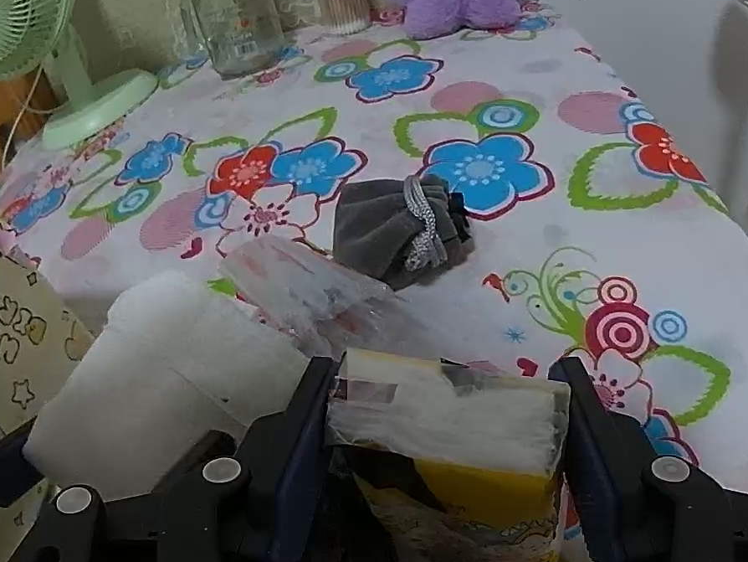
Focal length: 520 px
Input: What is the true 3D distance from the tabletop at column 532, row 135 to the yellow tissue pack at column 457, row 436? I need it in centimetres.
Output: 25.9 cm
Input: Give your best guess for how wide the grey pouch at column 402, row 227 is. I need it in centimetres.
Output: 6.2 cm
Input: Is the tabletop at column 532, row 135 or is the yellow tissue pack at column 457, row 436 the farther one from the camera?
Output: the tabletop
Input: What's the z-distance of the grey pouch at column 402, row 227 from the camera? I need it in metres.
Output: 0.218 m
